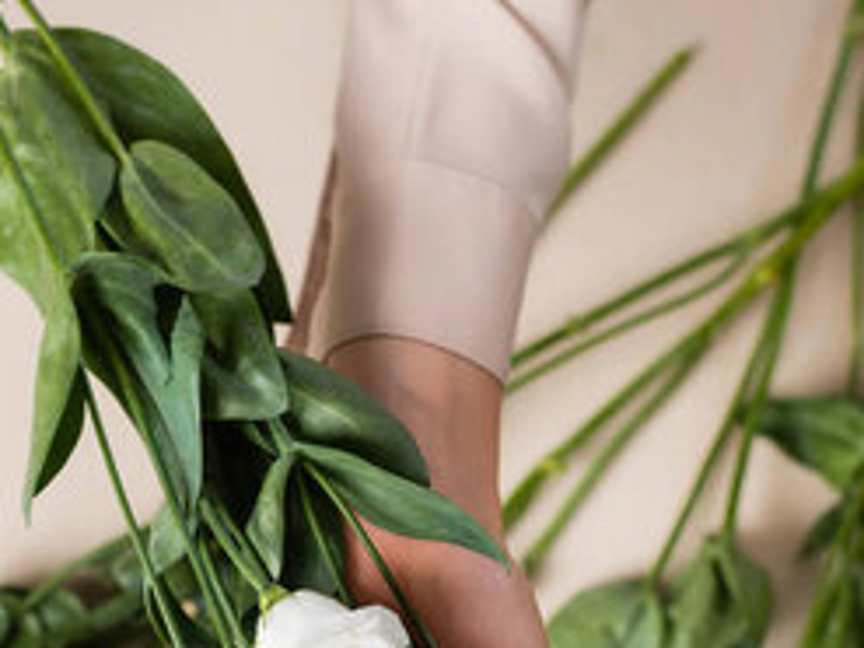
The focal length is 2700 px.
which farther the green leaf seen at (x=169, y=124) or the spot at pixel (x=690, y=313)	the spot at pixel (x=690, y=313)
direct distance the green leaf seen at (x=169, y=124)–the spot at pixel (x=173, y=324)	53 millimeters
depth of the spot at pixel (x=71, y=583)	940 millimeters
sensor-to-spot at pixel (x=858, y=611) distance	914 millimeters
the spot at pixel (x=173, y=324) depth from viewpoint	631 millimeters
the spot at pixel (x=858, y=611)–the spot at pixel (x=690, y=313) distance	135 millimeters
